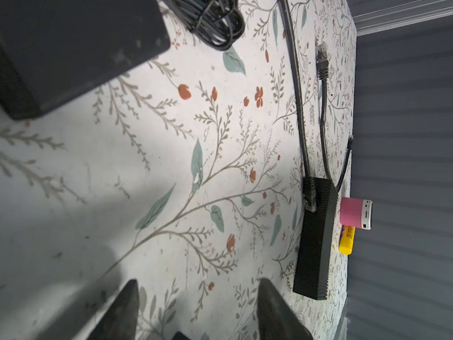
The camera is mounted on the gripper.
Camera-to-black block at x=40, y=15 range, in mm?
About 52 millimetres.

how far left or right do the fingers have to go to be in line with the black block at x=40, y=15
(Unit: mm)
Left 33 millimetres.

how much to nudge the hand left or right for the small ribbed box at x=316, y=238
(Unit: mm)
Right 152 millimetres.

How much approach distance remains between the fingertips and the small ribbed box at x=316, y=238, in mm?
About 164 millimetres.

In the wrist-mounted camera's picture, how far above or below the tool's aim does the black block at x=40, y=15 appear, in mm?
Up 90 millimetres.

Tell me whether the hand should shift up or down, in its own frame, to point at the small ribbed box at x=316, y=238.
Down.

